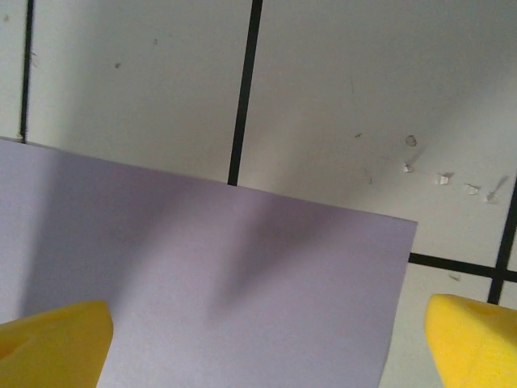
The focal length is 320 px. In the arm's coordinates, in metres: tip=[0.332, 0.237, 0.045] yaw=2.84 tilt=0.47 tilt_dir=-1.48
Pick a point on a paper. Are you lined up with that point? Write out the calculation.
Paper: at (234, 287)
Spot straight below the gripper: (280, 282)
Error right in the image: about -0.019 m
Error up in the image: about -0.003 m
Image right, in the arm's axes = (cos(yaw), sin(yaw)) = (cos(2.84), sin(2.84)) = (-0.955, 0.297)
Image up, in the arm's axes = (-sin(yaw), cos(yaw)) = (-0.297, -0.955)
Move = error right * image right + error up * image up = -0.019 * (-0.955, 0.297) + (-0.003) * (-0.297, -0.955) = (0.019, -0.003) m
Target = tip + move = (0.332, 0.237) + (0.019, -0.003) = (0.351, 0.234) m
Length of the move = sqrt(0.019^2 + (-0.003)^2) = 0.019 m
Lined up (within 0.02 m)? 0.019 < 0.02, so yes
